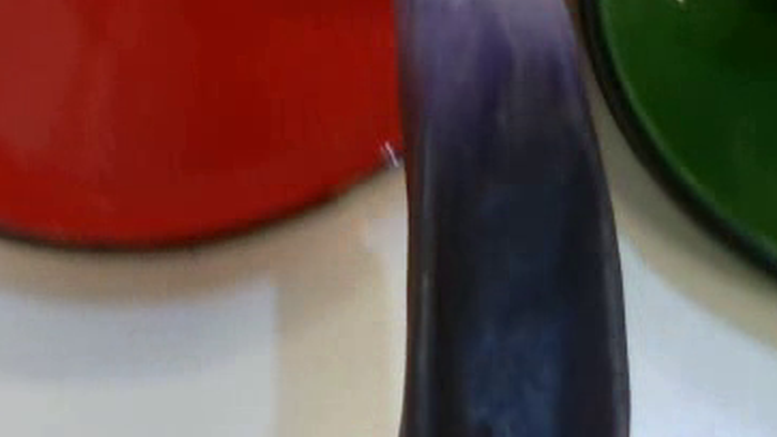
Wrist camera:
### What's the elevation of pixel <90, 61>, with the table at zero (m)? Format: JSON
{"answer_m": 0.000}

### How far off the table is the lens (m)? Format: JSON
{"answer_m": 0.351}

